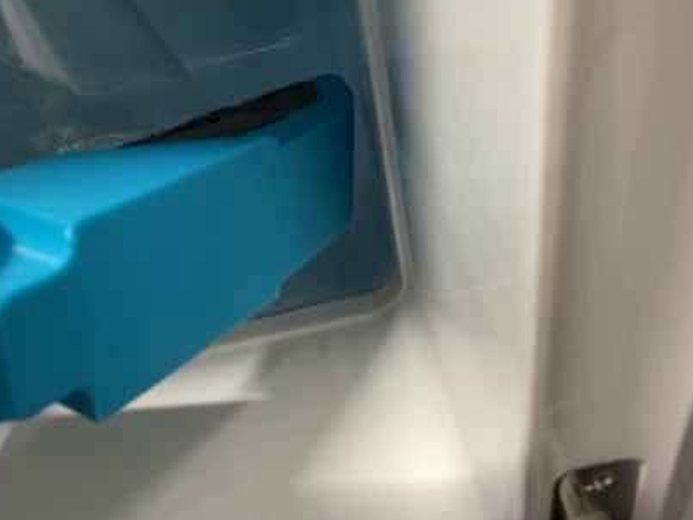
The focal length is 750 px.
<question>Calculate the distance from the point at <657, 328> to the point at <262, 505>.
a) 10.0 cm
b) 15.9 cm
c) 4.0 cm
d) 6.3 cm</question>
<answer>a)</answer>
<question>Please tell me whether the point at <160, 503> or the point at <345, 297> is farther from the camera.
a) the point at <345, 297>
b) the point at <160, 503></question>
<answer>a)</answer>
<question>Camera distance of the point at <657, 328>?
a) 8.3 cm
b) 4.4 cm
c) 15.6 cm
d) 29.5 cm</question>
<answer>a)</answer>
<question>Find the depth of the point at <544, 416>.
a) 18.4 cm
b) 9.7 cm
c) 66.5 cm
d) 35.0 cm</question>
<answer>b)</answer>
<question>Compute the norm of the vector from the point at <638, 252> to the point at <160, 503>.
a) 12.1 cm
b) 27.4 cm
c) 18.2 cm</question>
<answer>a)</answer>
